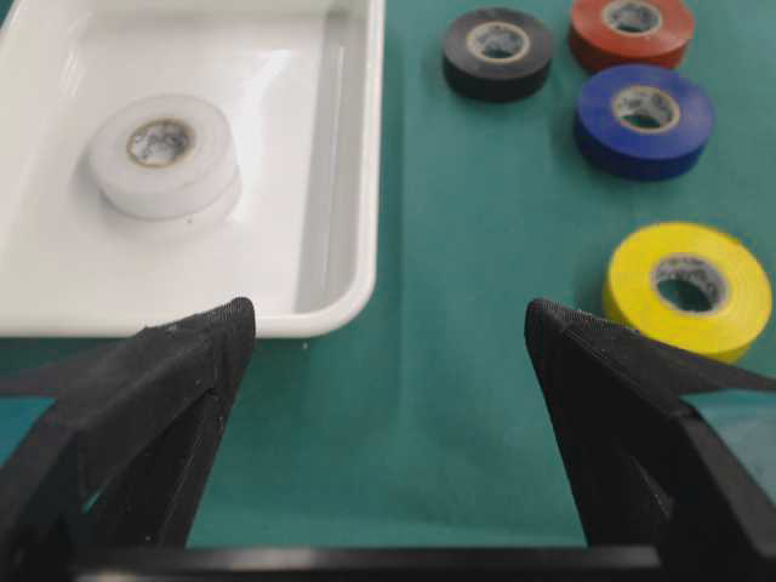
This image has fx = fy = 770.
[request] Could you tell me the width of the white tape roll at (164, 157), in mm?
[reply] 74
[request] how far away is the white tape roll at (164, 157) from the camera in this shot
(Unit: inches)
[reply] 17.0
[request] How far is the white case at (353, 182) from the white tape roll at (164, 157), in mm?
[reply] 117
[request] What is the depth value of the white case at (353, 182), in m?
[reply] 0.388
